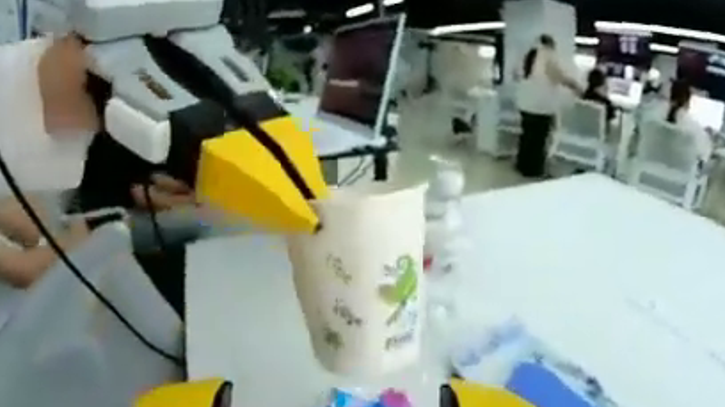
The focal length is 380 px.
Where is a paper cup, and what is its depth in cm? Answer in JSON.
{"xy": [358, 269], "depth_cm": 13.6}
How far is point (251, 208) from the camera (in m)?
0.131
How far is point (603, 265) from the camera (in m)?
0.498
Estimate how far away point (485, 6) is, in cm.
435.8
